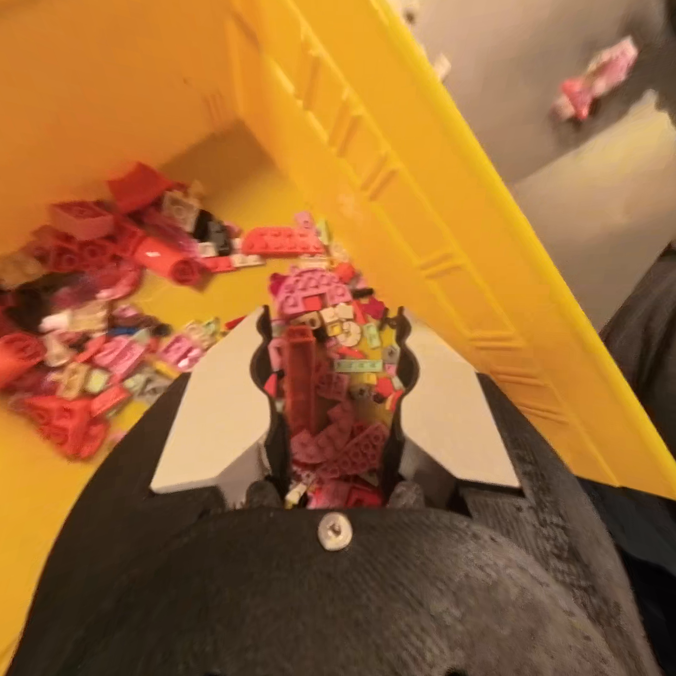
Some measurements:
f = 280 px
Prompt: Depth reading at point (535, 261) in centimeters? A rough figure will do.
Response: Around 10 cm.

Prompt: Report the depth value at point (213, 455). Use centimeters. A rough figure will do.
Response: Around 7 cm.

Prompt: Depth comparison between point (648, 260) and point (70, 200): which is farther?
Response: Point (648, 260).

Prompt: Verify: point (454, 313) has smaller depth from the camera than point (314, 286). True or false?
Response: True.

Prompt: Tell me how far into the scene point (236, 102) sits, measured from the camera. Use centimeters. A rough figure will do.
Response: Around 16 cm.

